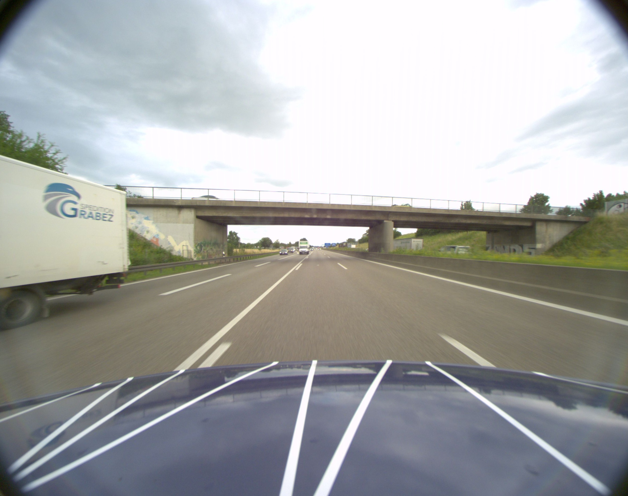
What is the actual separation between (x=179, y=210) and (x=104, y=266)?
17973 mm

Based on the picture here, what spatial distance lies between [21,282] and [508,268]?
12849mm

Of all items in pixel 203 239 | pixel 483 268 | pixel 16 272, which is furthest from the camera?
pixel 203 239

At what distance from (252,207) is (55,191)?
18.0 meters

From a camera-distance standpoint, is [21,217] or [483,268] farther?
[483,268]

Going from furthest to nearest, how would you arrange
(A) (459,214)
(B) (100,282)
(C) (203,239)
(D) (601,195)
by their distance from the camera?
(D) (601,195)
(A) (459,214)
(C) (203,239)
(B) (100,282)

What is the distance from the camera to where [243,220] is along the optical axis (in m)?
26.0

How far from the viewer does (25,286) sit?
4550 millimetres

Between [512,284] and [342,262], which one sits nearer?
[512,284]

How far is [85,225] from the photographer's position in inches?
228

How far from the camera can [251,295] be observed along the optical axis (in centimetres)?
796

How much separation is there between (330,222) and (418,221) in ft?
36.5

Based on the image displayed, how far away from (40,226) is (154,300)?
343cm

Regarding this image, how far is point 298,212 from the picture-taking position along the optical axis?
2455cm

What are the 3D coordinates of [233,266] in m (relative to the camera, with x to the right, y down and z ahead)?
(-7.78, 1.50, 20.97)

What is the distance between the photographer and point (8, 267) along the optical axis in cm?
432

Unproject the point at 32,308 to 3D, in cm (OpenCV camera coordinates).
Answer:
(-631, 129, 493)

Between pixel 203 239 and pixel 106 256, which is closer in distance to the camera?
pixel 106 256

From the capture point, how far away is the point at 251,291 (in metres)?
8.72

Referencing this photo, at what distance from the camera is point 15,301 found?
452 cm

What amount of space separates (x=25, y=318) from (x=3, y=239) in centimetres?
177

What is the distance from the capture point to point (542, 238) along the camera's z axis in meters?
30.0

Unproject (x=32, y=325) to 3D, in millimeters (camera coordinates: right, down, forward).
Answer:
(-6131, 1628, 4778)
